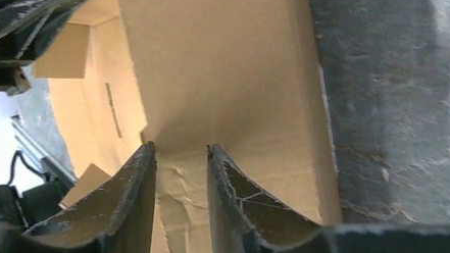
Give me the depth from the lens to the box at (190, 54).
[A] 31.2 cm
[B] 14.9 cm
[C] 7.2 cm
B
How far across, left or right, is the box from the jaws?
right by 0.4 cm
